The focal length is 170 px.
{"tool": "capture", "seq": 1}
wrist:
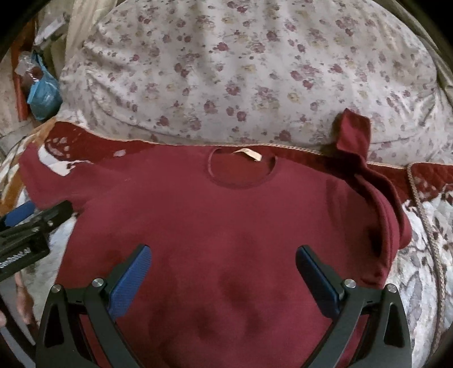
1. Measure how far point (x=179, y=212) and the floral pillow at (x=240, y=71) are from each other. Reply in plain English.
In the real scene, point (x=179, y=212) and the floral pillow at (x=240, y=71) are separated by 296 millimetres, point to point.
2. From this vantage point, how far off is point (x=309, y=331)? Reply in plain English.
The z-distance from the camera to point (x=309, y=331) is 93 millimetres.
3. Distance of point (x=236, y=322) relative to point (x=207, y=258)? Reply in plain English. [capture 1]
Between point (x=207, y=258) and point (x=236, y=322), the distance is 66 millimetres.
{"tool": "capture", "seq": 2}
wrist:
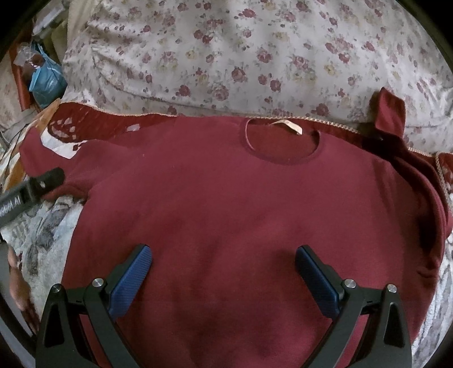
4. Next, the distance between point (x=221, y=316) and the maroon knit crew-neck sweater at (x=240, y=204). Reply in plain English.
Point (x=221, y=316) and the maroon knit crew-neck sweater at (x=240, y=204) are 90 millimetres apart.
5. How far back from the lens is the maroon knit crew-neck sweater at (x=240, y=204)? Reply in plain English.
The depth at the maroon knit crew-neck sweater at (x=240, y=204) is 146 millimetres.
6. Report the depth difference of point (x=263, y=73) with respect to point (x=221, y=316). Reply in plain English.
Depth-wise, point (x=263, y=73) exceeds point (x=221, y=316) by 152 millimetres.
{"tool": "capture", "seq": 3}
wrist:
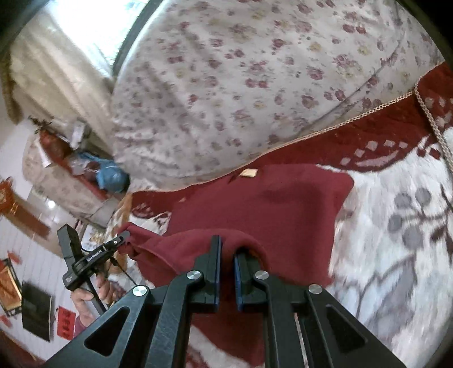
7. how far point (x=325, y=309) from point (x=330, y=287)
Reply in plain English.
The vector from point (x=325, y=309) to point (x=330, y=287) has a length of 129 millimetres.
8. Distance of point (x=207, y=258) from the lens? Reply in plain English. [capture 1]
Point (x=207, y=258) has a depth from the camera of 154 millimetres.
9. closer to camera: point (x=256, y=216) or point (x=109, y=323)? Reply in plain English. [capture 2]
The nearer to the camera, of point (x=256, y=216) and point (x=109, y=323), is point (x=109, y=323).
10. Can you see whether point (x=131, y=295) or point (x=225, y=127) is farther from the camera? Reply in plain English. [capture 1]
Comparing point (x=225, y=127) and point (x=131, y=295), the more distant object is point (x=225, y=127).
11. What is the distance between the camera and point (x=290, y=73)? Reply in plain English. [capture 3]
Relative to the camera, point (x=290, y=73) sits at a depth of 259 millimetres.
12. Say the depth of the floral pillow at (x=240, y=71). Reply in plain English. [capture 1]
The camera sees the floral pillow at (x=240, y=71) at a depth of 284 millimetres.
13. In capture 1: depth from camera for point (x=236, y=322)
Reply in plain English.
The distance from the camera to point (x=236, y=322) is 109 millimetres.
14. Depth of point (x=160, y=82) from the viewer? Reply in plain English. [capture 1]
From the lens, point (x=160, y=82) is about 325 millimetres away.
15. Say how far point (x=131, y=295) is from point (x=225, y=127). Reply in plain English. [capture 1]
The real-world distance between point (x=131, y=295) and point (x=225, y=127) is approximately 327 millimetres.
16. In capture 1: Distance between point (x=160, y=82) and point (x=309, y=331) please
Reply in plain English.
The straight-line distance between point (x=160, y=82) and point (x=309, y=331) is 488 millimetres.
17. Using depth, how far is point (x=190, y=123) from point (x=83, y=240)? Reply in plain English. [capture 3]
A string stretched from point (x=190, y=123) to point (x=83, y=240) would measure 1577 millimetres.
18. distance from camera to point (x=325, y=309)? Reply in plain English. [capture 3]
Along the camera's viewing axis, point (x=325, y=309) is 50 millimetres out.
